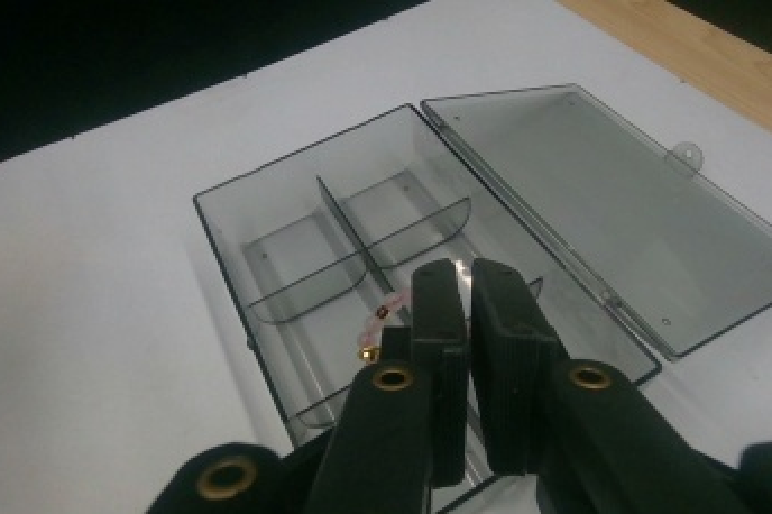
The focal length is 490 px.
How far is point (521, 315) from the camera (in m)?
0.07
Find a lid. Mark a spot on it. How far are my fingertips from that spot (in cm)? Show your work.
Where the fingertips would meet: at (448, 297), depth ~ 11.2 cm
Lid: at (676, 257), depth ~ 25.0 cm
Forward = object depth - fingertip depth = 25.0 - 11.2 = 13.8 cm
Right of the fingertips ~ 12.8 cm
Down from the fingertips ~ -1.3 cm
Straight-line distance = sqrt(forward**2 + right**2 + down**2) = sqrt(13.8**2 + 12.8**2 + (-1.3)**2) = 18.9 cm
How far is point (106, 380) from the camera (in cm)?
23.7
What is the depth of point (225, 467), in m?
0.06
